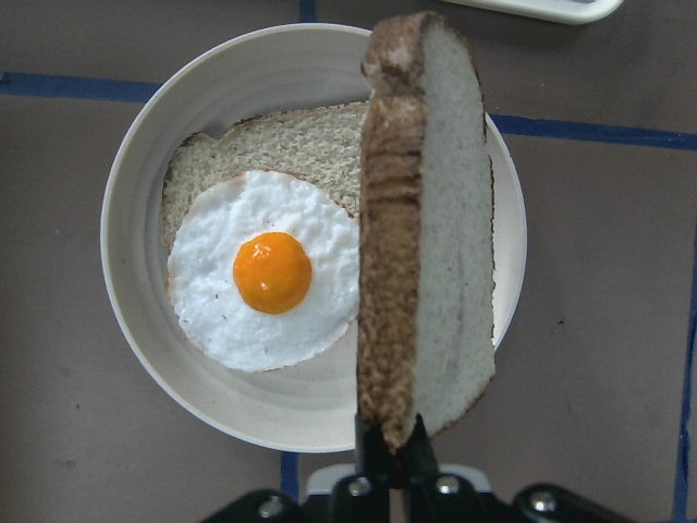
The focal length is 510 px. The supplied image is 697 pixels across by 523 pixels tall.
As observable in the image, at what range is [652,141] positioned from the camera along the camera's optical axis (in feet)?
0.971

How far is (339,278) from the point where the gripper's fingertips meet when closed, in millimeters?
91

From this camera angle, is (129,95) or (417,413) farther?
(129,95)

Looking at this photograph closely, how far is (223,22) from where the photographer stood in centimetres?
24.7

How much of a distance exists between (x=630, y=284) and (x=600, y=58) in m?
0.132

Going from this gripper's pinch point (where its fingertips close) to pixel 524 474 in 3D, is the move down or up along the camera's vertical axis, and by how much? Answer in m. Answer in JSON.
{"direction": "down", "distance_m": 0.065}

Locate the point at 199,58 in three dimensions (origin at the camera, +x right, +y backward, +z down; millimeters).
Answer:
(-65, -218, -88)

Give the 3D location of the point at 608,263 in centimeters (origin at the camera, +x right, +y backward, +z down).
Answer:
(15.0, -29.5, 0.1)

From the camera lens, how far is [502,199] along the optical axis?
255 millimetres

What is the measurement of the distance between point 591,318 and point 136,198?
9.97 inches

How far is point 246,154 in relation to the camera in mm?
234

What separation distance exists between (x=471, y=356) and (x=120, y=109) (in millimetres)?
198

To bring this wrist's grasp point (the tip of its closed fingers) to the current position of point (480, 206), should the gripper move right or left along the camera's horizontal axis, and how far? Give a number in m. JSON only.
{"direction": "right", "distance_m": 0.029}

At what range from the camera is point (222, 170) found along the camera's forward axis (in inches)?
9.14

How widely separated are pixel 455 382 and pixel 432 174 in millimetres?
60

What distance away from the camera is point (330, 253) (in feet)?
0.765

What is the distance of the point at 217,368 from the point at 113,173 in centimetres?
10.0

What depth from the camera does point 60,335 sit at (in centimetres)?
24.1

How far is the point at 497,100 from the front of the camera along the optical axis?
276 mm

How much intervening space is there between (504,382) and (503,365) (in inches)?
0.40

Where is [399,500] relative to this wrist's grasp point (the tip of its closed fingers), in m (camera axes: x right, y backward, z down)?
(0.014, -0.109, 0.070)

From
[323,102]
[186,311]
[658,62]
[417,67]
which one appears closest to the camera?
[417,67]

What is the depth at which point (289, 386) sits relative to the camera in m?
0.255

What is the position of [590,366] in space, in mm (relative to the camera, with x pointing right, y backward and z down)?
(141, -296, 62)

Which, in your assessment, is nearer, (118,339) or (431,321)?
(431,321)

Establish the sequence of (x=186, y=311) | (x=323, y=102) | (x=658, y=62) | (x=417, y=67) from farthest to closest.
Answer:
(x=658, y=62) > (x=323, y=102) > (x=186, y=311) > (x=417, y=67)

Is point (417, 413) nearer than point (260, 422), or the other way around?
point (417, 413)
